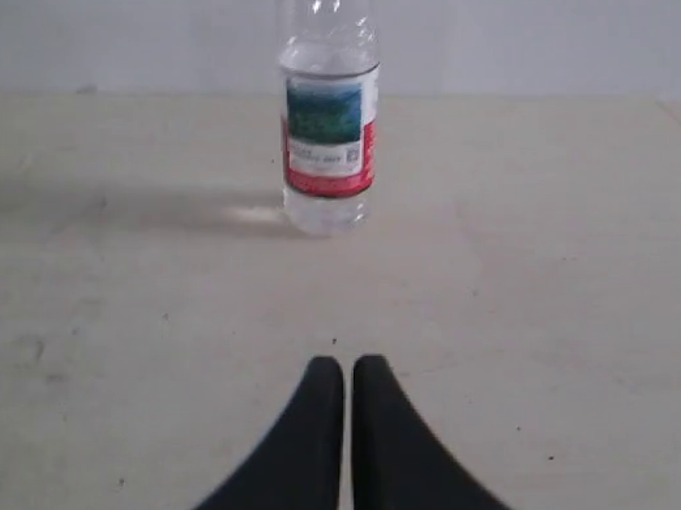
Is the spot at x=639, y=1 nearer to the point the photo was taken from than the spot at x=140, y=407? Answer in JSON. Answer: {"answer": false}
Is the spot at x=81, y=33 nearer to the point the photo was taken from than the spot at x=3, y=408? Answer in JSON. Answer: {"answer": false}
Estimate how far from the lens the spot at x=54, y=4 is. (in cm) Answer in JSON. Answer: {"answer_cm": 60.4}
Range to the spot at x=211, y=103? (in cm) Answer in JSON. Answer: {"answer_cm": 63.9}
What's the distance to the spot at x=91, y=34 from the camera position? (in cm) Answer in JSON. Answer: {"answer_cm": 62.2}
